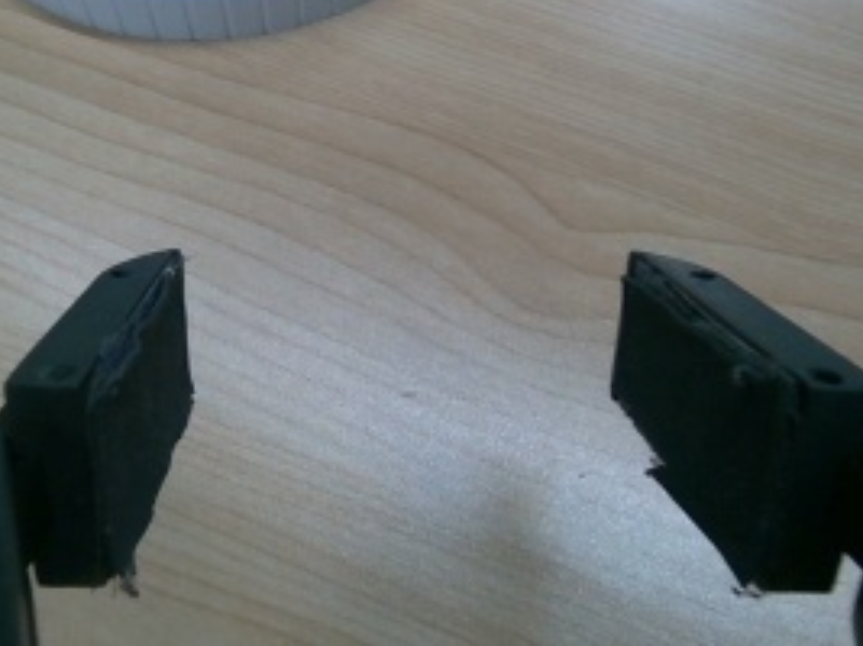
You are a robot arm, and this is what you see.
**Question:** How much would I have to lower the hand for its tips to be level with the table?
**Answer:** about 4.0 centimetres

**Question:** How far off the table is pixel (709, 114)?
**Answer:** about 0.0 centimetres

